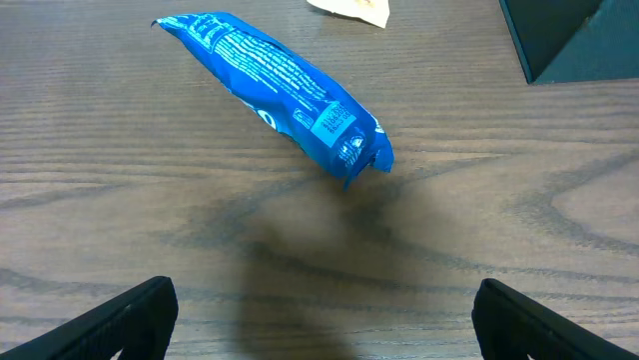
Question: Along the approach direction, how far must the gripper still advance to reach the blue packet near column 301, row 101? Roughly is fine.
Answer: 5 in along the approach axis.

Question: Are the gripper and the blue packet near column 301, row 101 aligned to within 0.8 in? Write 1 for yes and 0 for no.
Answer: 0

